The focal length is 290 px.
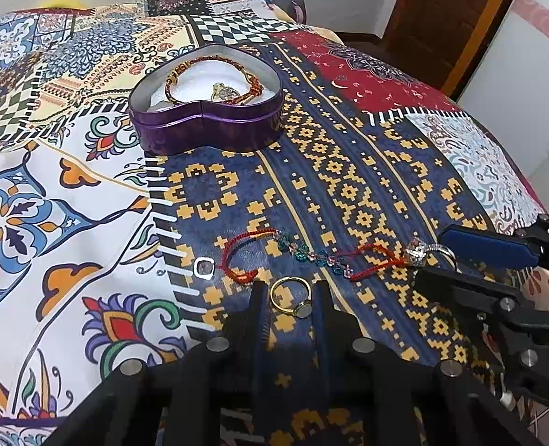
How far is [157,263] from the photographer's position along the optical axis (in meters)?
0.128

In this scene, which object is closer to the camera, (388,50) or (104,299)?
(104,299)

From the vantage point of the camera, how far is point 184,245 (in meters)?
0.136

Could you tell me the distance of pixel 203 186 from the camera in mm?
157

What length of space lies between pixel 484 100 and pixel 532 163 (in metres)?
0.316

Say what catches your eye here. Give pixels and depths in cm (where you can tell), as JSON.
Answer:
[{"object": "gold ring", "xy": [289, 296]}, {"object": "bed", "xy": [58, 206], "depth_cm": 13.4}]

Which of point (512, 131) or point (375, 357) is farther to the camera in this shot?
point (512, 131)

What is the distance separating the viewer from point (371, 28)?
67.59 inches

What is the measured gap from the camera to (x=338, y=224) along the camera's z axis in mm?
150

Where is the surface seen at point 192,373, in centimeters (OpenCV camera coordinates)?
(-2.2, 4.0, 6.7)

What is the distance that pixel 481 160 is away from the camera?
18.9 cm

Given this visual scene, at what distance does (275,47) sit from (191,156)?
16.5cm

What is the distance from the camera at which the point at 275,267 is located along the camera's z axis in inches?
5.32

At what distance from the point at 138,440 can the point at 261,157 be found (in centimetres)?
15.6

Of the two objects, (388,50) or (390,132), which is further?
(388,50)

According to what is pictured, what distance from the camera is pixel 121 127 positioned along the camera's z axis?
0.184m

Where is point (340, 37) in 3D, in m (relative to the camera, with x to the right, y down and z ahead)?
(0.452, -1.321, 1.693)

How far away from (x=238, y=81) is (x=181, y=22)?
17.4cm
